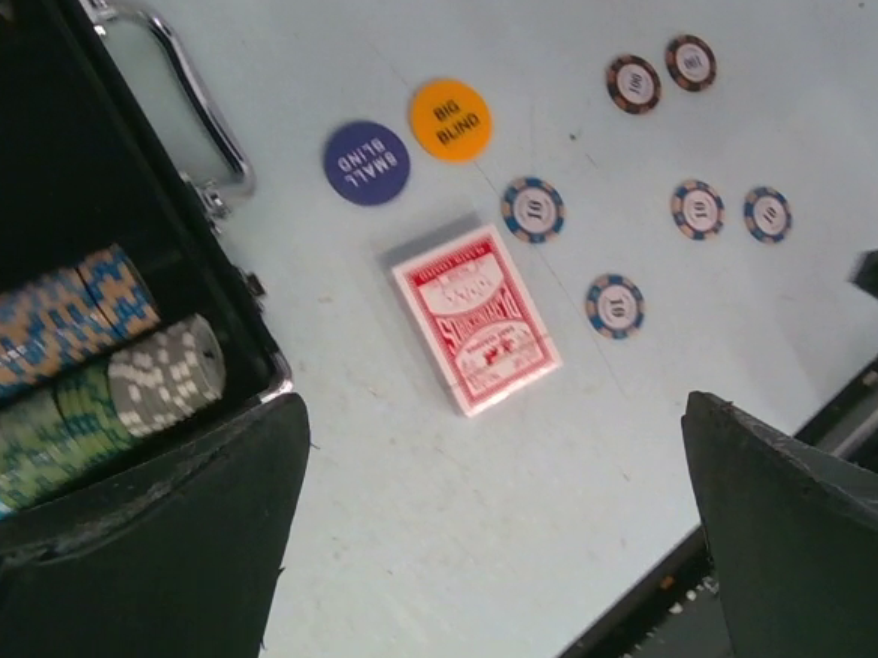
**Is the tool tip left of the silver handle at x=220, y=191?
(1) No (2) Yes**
1

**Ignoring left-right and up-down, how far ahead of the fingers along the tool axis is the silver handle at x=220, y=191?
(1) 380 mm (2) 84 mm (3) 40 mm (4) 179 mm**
4

